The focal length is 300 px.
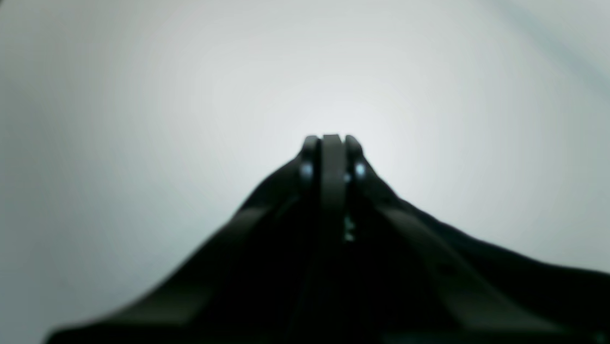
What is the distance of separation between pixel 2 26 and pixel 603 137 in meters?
0.379

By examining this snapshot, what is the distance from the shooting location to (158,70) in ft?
0.605

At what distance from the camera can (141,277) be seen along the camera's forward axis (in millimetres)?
146

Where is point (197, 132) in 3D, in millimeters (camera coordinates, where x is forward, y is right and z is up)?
(170, -60, 22)

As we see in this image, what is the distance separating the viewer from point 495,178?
5.96 inches

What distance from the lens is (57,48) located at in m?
0.194

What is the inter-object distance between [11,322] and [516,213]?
0.249 metres

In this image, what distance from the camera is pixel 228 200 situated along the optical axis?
156mm

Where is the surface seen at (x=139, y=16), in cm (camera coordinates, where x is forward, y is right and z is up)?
(19.9, -10.7, 10.1)

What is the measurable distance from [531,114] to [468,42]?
58 mm

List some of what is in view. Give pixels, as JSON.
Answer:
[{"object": "shirt", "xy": [541, 289]}]

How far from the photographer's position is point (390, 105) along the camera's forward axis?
16.9 cm

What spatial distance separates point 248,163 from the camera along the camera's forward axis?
0.162 meters

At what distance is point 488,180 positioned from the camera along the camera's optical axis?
0.151 metres

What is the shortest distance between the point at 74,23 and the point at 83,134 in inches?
3.33
